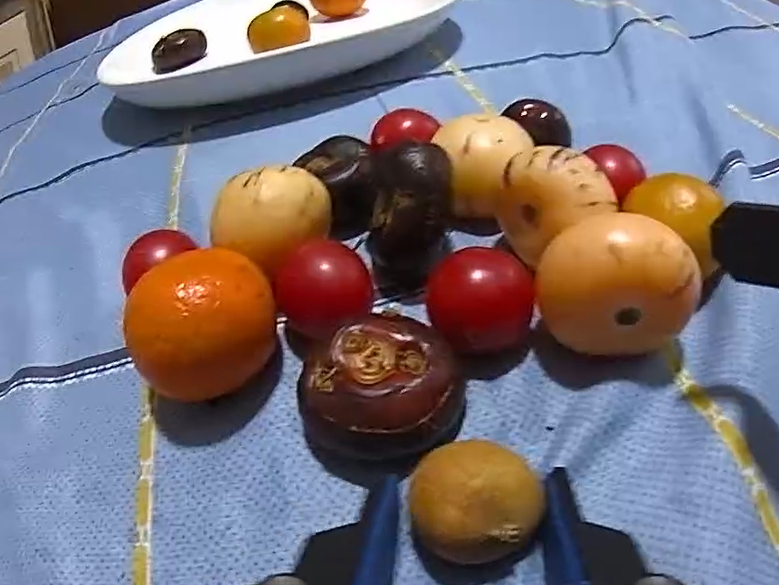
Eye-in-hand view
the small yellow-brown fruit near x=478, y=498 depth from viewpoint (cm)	10.6
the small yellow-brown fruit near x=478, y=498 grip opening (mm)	29
